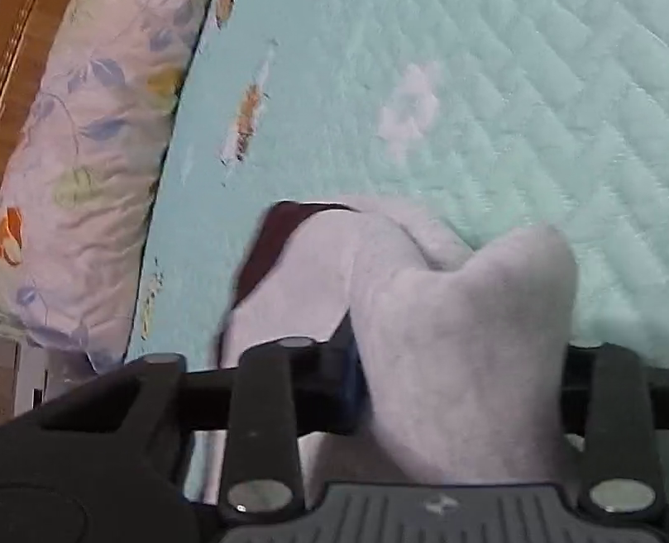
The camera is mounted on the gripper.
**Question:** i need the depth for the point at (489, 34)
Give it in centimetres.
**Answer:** 25.6 centimetres.

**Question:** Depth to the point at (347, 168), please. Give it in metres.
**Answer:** 0.359 metres.

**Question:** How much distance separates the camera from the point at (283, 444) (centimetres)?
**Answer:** 7.4 centimetres.

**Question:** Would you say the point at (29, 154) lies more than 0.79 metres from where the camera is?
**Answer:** Yes.

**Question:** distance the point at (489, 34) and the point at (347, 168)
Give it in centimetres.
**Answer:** 12.8 centimetres.

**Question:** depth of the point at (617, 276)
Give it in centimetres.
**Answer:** 17.1 centimetres.

